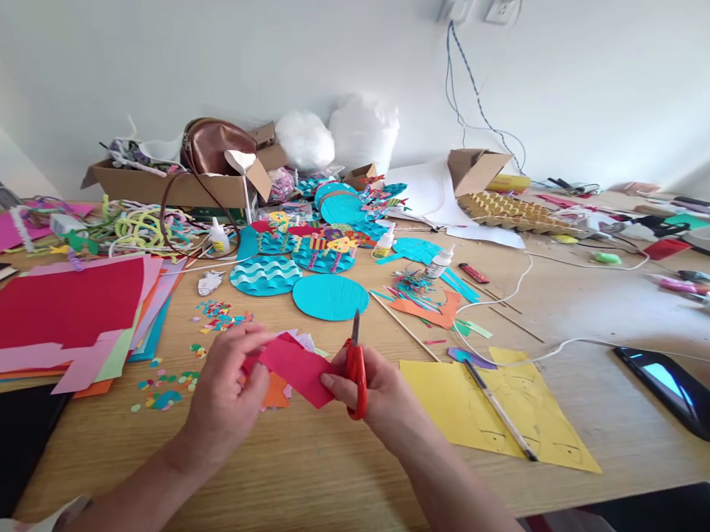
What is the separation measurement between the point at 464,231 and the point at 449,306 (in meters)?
0.435

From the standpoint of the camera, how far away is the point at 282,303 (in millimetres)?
399

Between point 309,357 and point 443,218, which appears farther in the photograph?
point 443,218

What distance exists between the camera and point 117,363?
0.243m

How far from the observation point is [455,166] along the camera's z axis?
1.006 metres

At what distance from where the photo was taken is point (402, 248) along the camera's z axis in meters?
0.645

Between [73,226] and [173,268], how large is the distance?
255mm

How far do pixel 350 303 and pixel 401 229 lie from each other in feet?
1.417

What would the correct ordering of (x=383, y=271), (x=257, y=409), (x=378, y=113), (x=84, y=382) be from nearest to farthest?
(x=257, y=409) → (x=84, y=382) → (x=383, y=271) → (x=378, y=113)

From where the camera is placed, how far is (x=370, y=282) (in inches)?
19.52

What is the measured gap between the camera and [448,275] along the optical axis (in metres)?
0.575

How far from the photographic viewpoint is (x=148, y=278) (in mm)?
362

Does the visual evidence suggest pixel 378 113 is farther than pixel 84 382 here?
Yes

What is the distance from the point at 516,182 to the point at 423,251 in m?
0.983

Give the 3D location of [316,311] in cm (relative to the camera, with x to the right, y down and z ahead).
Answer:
(-6.7, 10.5, 39.6)

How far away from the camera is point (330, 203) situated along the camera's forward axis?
692 millimetres

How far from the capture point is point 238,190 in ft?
1.600

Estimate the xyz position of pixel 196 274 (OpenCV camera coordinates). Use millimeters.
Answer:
(-312, 23, 409)

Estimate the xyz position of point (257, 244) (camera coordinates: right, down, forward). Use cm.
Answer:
(-21.5, -6.3, 48.3)

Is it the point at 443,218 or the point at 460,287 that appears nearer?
the point at 460,287

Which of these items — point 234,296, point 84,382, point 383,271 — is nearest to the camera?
point 84,382

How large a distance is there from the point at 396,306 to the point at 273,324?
228mm

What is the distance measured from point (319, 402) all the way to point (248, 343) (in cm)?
10.0
